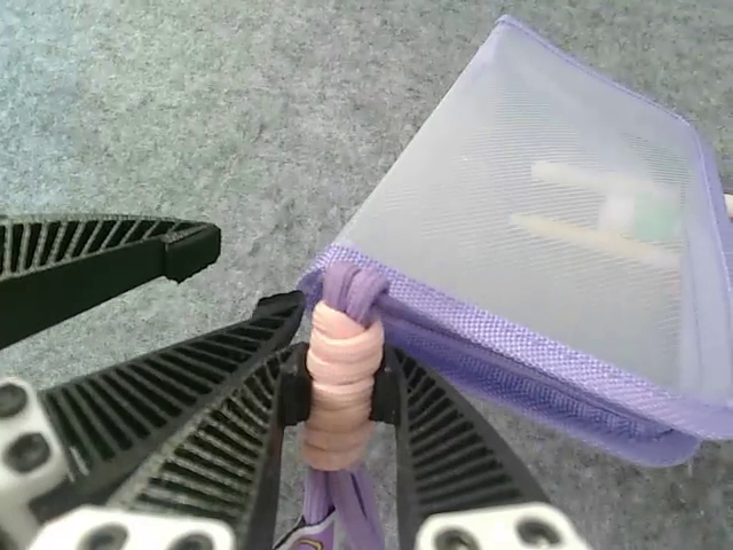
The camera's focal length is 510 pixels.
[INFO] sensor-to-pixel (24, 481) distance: 8 centimetres
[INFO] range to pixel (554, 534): 7 centimetres
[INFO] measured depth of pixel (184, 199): 30 centimetres
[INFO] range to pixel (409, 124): 30 centimetres
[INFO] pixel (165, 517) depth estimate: 7 centimetres
